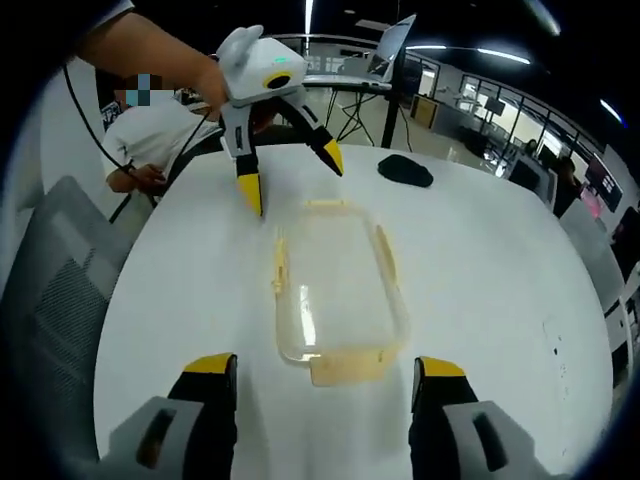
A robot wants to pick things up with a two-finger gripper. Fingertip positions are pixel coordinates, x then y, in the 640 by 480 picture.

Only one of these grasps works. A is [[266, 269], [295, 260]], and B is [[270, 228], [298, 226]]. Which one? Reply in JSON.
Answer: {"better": "A", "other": "misses"}

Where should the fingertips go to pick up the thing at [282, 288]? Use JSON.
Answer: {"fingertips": [[265, 264], [297, 263]]}

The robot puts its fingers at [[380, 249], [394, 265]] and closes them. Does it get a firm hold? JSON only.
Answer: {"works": false, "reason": "finger_hits_object"}

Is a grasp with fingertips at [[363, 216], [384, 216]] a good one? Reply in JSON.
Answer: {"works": false, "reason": "misses"}

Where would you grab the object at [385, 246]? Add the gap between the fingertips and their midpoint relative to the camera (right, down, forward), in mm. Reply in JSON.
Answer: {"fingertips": [[372, 251], [397, 251]], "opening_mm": 29, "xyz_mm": [70, -4, 221]}

